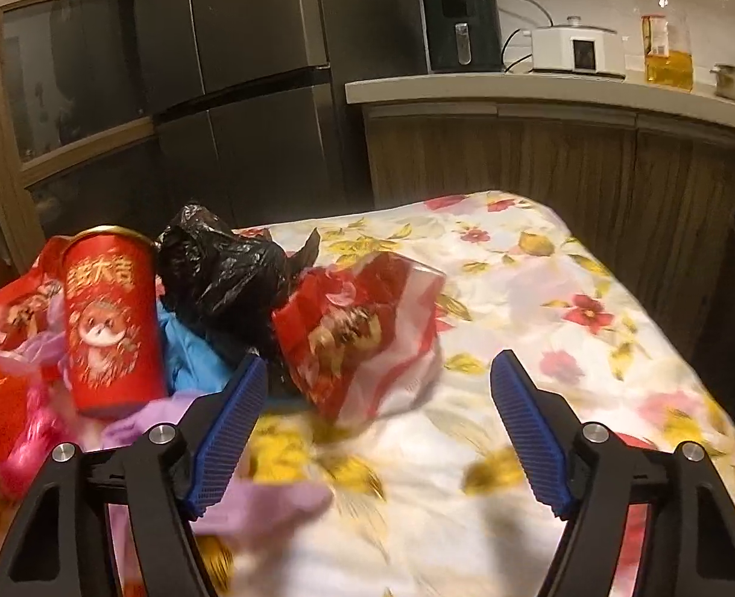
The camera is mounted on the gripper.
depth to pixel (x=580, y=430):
0.069m
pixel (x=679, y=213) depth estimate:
0.555m
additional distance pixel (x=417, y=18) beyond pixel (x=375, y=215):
0.539m
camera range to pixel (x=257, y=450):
0.167m
